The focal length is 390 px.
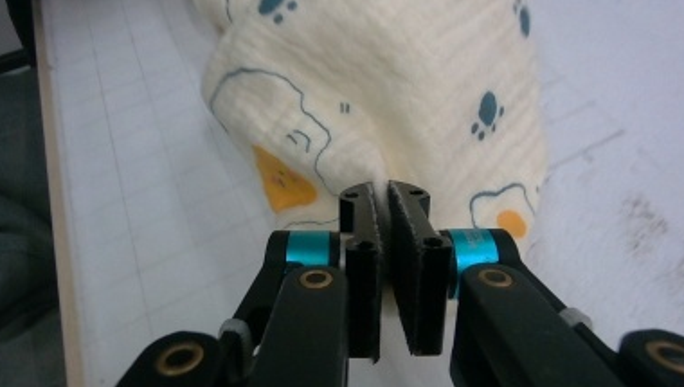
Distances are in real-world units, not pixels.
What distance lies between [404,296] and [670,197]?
137 mm

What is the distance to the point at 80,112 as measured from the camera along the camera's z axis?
0.21 m

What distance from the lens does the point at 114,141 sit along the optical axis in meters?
0.20

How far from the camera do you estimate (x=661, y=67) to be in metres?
0.19

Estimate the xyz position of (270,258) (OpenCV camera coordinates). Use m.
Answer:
(-0.015, 0.014, 0.083)

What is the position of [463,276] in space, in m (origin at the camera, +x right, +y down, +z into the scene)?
(0.022, 0.015, 0.071)

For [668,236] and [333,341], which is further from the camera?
[668,236]

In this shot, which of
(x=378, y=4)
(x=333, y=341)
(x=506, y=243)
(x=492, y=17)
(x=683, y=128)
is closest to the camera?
(x=333, y=341)

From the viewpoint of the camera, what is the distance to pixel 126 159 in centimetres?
19.1

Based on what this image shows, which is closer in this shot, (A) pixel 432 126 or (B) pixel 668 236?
(A) pixel 432 126

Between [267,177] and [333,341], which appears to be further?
[267,177]

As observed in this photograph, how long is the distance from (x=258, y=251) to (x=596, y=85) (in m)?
0.18

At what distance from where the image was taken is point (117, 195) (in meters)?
0.18

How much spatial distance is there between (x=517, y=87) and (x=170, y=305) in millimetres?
155

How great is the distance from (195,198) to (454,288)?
0.13m

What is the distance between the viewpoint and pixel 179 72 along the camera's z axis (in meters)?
0.22

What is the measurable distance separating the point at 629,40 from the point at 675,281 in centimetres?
13.4

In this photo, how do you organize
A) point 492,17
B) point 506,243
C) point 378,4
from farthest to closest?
point 492,17, point 378,4, point 506,243

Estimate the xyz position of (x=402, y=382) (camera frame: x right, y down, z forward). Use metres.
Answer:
(0.020, 0.063, 0.128)

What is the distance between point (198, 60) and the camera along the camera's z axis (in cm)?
22.7

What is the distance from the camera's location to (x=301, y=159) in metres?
0.12

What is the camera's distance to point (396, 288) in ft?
0.32

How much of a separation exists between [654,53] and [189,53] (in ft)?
0.82
